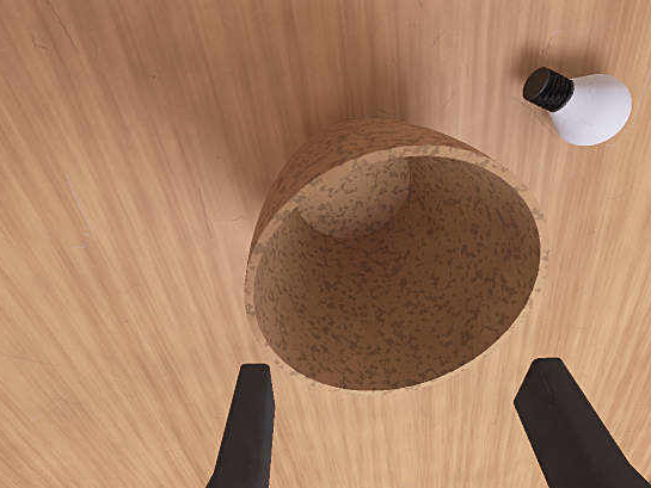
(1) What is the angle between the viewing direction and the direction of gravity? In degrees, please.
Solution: About 32°.
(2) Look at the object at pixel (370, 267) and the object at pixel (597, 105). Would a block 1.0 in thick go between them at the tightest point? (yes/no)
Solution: Yes.
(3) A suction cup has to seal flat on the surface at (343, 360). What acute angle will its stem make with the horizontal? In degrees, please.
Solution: About 6°.
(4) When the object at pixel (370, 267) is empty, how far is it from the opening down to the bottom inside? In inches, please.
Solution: About 2.9 in.
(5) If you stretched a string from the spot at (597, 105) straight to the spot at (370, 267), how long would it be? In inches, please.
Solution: About 3.9 in.
